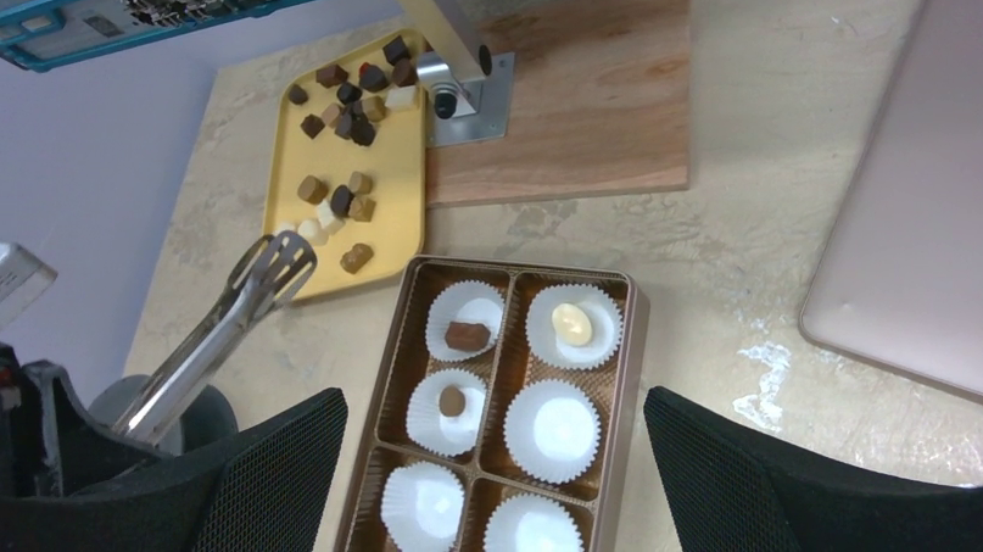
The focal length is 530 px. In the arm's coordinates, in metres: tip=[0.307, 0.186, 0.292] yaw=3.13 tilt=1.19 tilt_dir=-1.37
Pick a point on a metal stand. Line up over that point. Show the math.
Metal stand: pixel (463, 76)
Going straight down, the gripper lands at: (672, 451)
Offset right in the image ≈ -0.131 m
Offset up in the image ≈ 0.328 m
Image right, in the arm's axes = (cos(yaw), sin(yaw)) = (cos(3.13), sin(3.13)) = (-1.000, 0.012)
Image up, in the arm's axes = (-sin(yaw), cos(yaw)) = (-0.012, -1.000)
Move = offset right × image right + offset up × image up = -0.131 × (-1.000, 0.012) + 0.328 × (-0.012, -1.000) = (0.127, -0.330) m
Target = tip + move = (0.307, 0.186) + (0.127, -0.330) = (0.434, -0.144) m
Length of the move = √(0.127² + (-0.330)²) = 0.354 m
Lined up already (within 0.02 m)? 0.354 ≥ 0.02, so no
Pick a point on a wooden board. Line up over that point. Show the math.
Wooden board: pixel (596, 140)
Going straight down, the gripper lands at: (672, 451)
Offset right in the image ≈ -0.030 m
Offset up in the image ≈ 0.264 m
Image right, in the arm's axes = (cos(yaw), sin(yaw)) = (cos(3.13), sin(3.13)) = (-1.000, 0.012)
Image up, in the arm's axes = (-sin(yaw), cos(yaw)) = (-0.012, -1.000)
Move = offset right × image right + offset up × image up = -0.030 × (-1.000, 0.012) + 0.264 × (-0.012, -1.000) = (0.027, -0.264) m
Target = tip + move = (0.307, 0.186) + (0.027, -0.264) = (0.334, -0.078) m
Length of the move = √(0.027² + (-0.264)²) = 0.265 m
Lined up already (within 0.02 m)? 0.265 ≥ 0.02, so no
